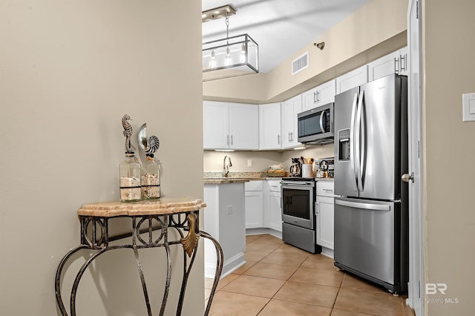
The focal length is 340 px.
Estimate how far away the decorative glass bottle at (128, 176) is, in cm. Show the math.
Opposite edges: (129, 152), (130, 201)
Real span ≈ 19.6 cm
Span in pixels = sqrt((130 - 129)^2 + (201 - 152)^2) = 49 px
Distance from the camera = focal length * real span / span in pixels = 340 * 19.6 / 49 = 136.0 cm
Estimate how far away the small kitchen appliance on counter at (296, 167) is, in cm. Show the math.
Opposite edges: (296, 157), (295, 176)
Real span ≈ 29.3 cm
Span in pixels = sqrt((296 - 295)^2 + (176 - 157)^2) = 19 px
Distance from the camera = focal length * real span / span in pixels = 340 * 29.3 / 19 = 524.3 cm
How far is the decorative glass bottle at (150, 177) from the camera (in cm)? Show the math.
Opposite edges: (152, 155), (151, 199)
Real span ≈ 19.2 cm
Span in pixels = sqrt((152 - 151)^2 + (199 - 155)^2) = 44 px
Distance from the camera = focal length * real span / span in pixels = 340 * 19.2 / 44 = 148.4 cm
